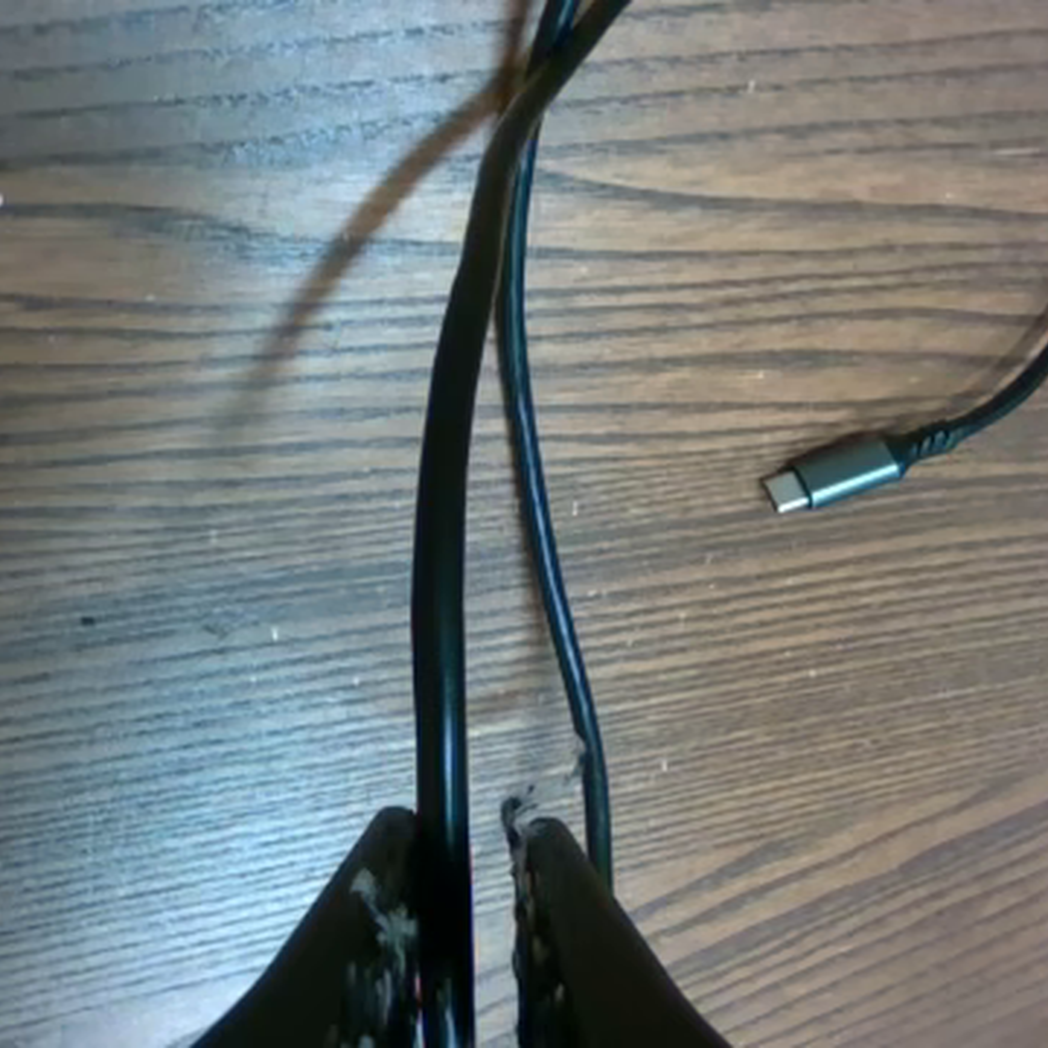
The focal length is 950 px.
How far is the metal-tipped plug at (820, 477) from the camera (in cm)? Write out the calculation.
Real size ≈ 3.0 cm
Edges: (769, 496), (892, 451)
Size in pixels = sqrt((892 - 769)^2 + (496 - 451)^2) = 131 px
Depth = focal length * real size / size in pixels = 950 * 3.0 / 131 = 21.8 cm
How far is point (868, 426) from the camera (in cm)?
21.2
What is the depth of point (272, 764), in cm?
19.0
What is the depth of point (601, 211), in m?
0.18
